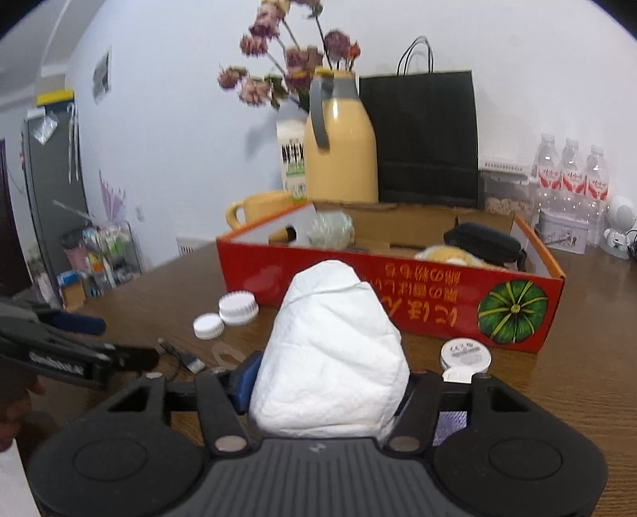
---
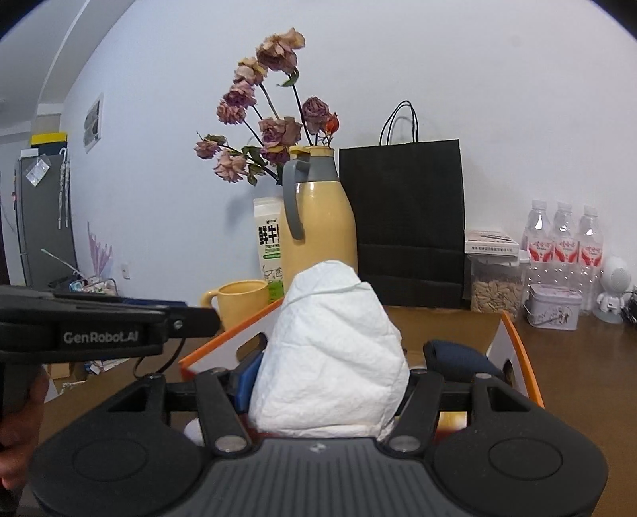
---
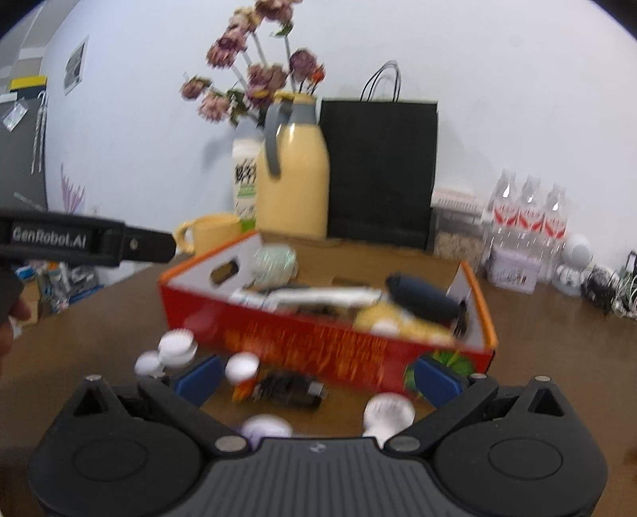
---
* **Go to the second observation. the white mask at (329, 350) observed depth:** 9.0 cm.
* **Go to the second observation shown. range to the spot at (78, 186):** 160.6 cm.
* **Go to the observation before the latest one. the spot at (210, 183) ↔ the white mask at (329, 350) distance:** 96.4 cm.
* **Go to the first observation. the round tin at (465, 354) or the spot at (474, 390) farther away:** The round tin at (465, 354).
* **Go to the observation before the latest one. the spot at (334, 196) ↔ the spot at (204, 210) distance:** 64.3 cm.
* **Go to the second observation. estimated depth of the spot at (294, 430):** 8.1 cm.
